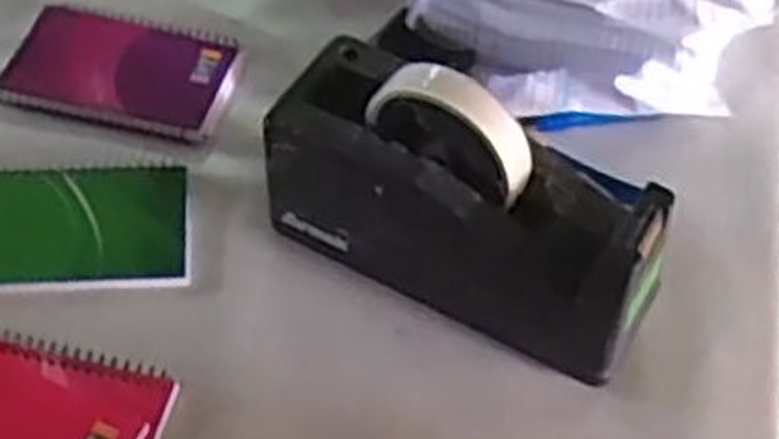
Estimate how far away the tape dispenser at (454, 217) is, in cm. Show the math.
Opposite edges: (268, 111), (653, 300)
Physical size ≈ 21.6 cm
Apparent size = √((653 - 268)² + (300 - 111)²) = 429 px
Focal length ≈ 1140 px
Distance from the camera = focal length · physical size / apparent size = 1140 · 21.6 / 429 = 57.4 cm
